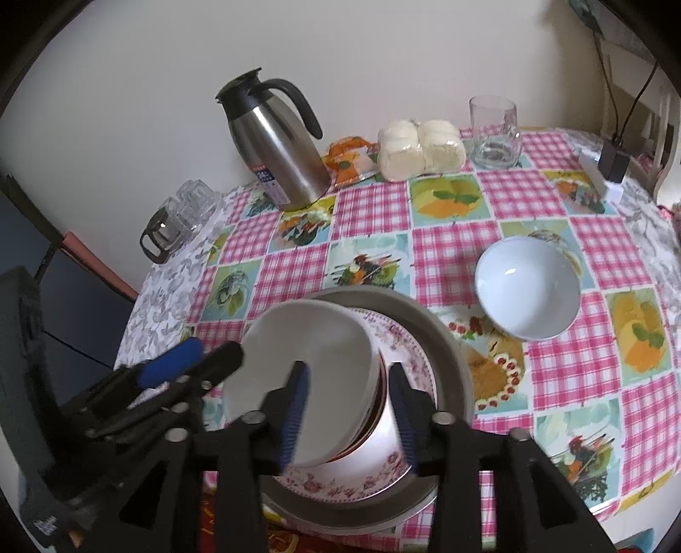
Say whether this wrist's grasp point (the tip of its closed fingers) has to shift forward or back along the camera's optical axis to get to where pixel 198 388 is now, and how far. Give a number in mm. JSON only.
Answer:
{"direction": "back", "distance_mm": 21}

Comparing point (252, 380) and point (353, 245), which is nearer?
point (252, 380)

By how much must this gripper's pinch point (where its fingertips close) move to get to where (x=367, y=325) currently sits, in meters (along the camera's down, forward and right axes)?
(-0.021, 0.030, 0.012)

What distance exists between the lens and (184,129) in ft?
1.600

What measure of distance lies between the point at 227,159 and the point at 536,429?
81.8 centimetres

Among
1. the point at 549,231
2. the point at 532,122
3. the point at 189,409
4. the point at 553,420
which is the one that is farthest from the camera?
the point at 532,122

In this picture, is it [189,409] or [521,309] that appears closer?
[189,409]

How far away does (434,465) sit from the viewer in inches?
2.45

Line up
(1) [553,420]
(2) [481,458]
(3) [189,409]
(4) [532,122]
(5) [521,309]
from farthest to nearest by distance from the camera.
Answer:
(4) [532,122], (5) [521,309], (1) [553,420], (3) [189,409], (2) [481,458]

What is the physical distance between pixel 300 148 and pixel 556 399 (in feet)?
1.651

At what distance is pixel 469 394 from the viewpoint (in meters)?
0.173

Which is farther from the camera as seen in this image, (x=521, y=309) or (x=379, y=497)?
(x=521, y=309)

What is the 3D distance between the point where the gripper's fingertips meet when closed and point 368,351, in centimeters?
2.7

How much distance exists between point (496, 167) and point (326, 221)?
310 mm

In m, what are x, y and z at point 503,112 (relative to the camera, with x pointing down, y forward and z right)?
(-0.277, 0.257, 0.232)

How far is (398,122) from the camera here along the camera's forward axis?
389 millimetres

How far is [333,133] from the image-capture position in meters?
0.513

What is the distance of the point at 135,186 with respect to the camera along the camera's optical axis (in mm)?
628

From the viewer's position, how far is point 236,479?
0.050 metres

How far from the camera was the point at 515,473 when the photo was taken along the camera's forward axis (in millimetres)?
47

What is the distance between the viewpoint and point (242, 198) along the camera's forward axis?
23.18 inches

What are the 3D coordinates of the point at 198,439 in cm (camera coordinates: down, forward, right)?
(4.5, 6.6, -4.8)

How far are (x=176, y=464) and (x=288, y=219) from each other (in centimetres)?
46.6

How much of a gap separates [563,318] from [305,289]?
32.0cm

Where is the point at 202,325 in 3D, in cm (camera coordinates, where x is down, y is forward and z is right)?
(4.5, 41.2, -25.2)

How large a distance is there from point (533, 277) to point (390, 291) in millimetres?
163

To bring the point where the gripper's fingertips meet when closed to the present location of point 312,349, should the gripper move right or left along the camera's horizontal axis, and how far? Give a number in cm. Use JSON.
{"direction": "left", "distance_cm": 2.5}
